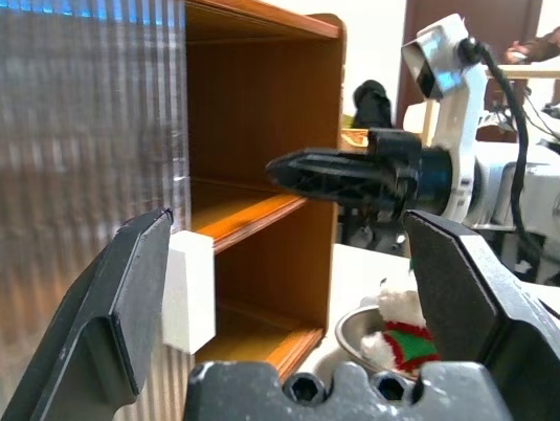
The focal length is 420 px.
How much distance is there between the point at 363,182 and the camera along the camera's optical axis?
0.872 feet

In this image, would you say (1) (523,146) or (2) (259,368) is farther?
(1) (523,146)

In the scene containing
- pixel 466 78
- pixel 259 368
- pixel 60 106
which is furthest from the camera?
pixel 466 78

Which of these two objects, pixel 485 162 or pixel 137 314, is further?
pixel 485 162

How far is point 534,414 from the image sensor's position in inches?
2.74

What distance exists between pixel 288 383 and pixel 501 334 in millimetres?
38

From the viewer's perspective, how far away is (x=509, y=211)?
286 millimetres

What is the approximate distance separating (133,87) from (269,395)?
18.7 centimetres

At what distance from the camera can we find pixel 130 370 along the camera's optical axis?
0.243ft

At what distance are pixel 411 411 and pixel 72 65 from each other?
0.608ft

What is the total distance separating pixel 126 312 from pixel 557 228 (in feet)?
0.959

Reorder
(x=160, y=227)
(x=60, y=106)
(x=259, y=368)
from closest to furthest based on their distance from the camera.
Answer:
(x=259, y=368)
(x=160, y=227)
(x=60, y=106)

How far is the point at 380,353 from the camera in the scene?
0.396m

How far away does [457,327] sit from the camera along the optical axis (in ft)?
0.275

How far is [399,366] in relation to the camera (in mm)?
373

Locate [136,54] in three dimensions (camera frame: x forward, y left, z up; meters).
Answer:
(0.206, 0.073, 0.079)

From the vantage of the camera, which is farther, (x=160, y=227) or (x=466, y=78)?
(x=466, y=78)

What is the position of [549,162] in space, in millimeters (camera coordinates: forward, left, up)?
(289, -184, 33)

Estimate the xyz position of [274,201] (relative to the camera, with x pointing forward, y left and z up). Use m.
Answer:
(0.404, 0.006, 0.009)

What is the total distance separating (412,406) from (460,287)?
3.2cm

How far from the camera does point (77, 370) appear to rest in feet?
0.212

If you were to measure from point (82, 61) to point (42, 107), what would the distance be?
0.029 metres

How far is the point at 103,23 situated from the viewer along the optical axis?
0.610 feet
